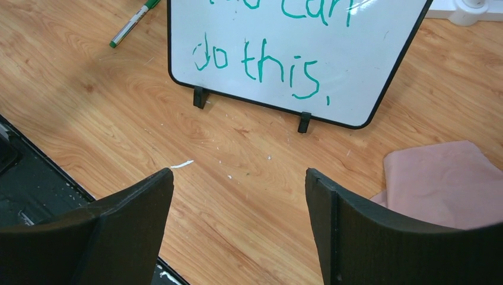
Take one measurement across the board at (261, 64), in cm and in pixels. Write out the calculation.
Actual size ≈ 30.3 cm
Endpoints: (168, 64), (399, 64)
Apparent size = 399 - 168 = 231 px
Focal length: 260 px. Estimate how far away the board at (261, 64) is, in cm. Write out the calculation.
Distance = focal length · actual size / apparent size = 260 · 30.3 / 231 = 34.1 cm
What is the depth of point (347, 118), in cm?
35.3
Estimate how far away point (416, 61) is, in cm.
42.9
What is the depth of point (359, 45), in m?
0.300
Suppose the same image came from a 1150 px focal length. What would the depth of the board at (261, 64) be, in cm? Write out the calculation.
Distance = focal length · actual size / apparent size = 1150 · 30.3 / 231 = 150.8 cm
